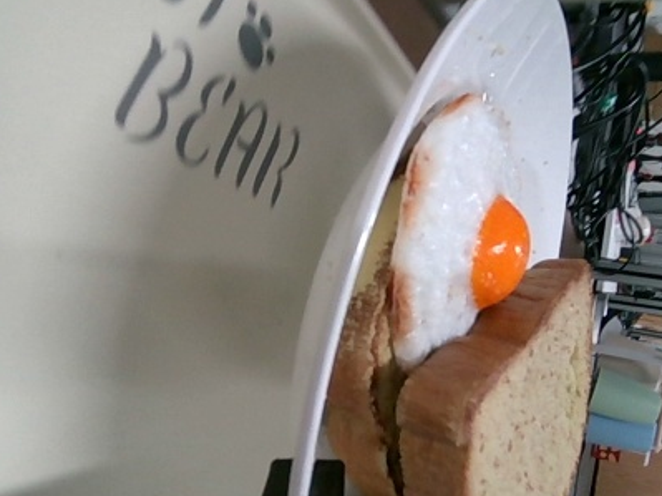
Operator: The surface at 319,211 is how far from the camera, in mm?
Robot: Maybe 253 mm.
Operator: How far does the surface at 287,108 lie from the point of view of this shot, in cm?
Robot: Close to 22.5 cm.
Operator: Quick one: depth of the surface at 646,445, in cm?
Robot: Around 108.4 cm.
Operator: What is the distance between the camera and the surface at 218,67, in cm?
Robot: I'd estimate 18.9 cm.
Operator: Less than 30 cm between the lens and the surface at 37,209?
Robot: Yes.
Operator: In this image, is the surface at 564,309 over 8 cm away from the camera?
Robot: Yes.
